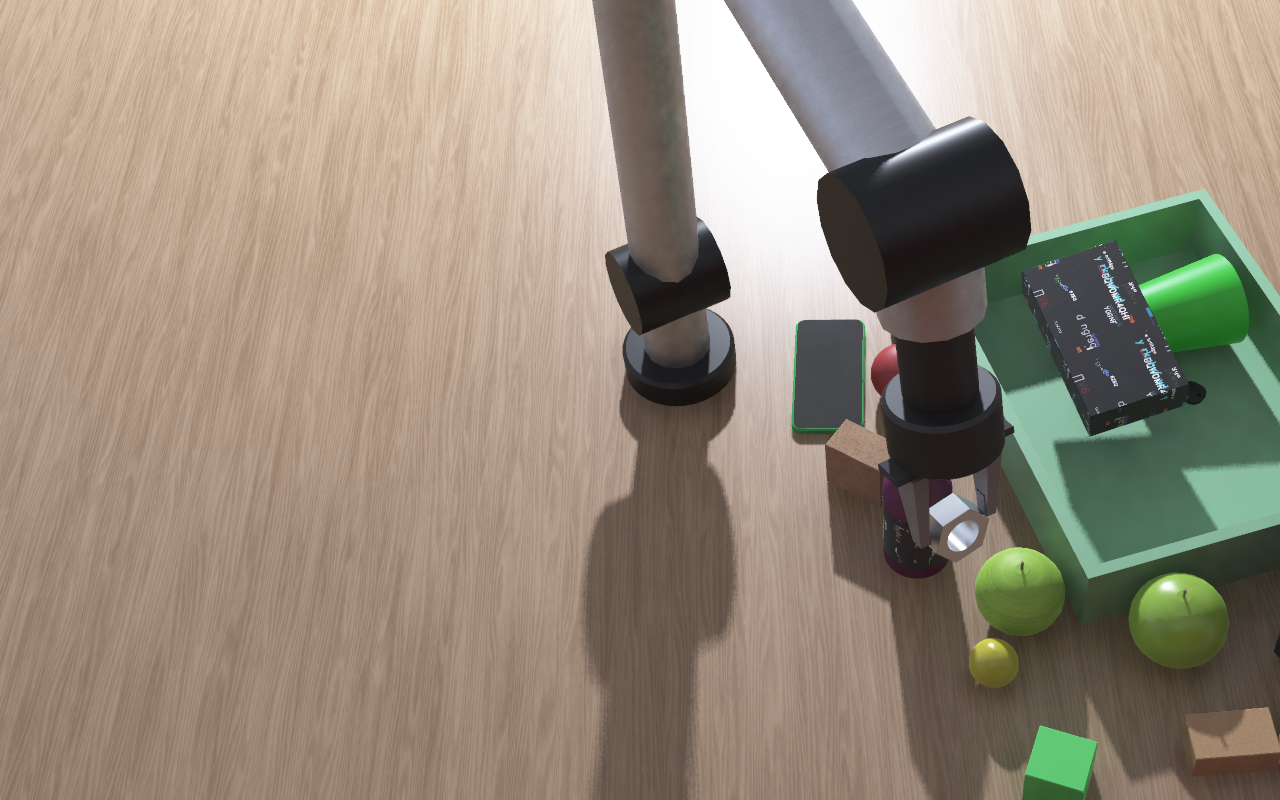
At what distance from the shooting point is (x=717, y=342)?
1776 mm

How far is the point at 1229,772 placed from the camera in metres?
1.45

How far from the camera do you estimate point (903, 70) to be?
206.1cm

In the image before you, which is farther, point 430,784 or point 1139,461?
point 1139,461

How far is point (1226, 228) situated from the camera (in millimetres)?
1740

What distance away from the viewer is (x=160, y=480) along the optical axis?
1.79 m

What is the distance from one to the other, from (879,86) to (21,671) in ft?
3.48

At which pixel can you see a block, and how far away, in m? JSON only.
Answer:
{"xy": [1059, 766], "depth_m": 1.422}

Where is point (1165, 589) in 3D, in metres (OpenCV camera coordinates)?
(0.449, 0.162, 1.486)

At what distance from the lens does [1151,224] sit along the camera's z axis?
1781mm

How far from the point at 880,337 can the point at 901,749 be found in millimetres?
473

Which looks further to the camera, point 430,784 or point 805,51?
point 430,784

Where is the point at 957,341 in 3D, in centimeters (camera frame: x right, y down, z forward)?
(19.4, -3.6, 106.6)

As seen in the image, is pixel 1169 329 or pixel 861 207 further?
pixel 1169 329

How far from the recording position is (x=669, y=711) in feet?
5.09

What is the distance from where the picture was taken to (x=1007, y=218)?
3.298 ft

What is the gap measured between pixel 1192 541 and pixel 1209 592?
5.1 centimetres

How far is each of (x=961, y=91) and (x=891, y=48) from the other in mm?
115
